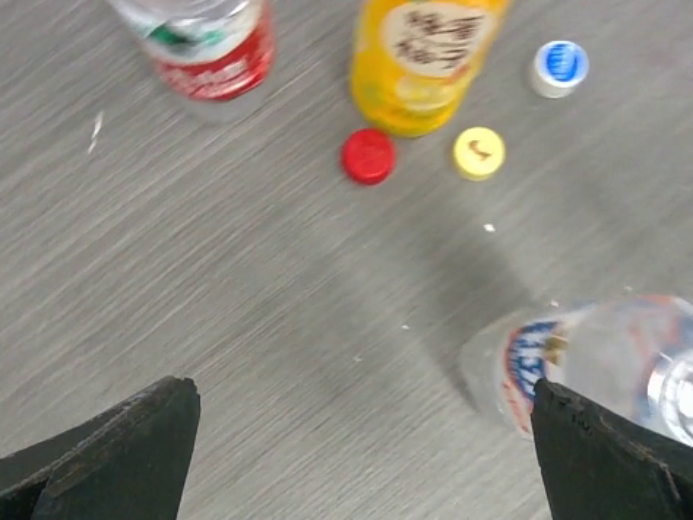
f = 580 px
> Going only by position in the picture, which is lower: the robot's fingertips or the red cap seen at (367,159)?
the robot's fingertips
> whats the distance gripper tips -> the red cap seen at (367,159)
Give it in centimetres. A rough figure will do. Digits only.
22
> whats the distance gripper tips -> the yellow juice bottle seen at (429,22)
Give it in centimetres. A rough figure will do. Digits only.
16
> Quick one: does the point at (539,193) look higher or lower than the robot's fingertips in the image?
higher
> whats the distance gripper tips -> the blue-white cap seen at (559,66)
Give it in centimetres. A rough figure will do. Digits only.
28
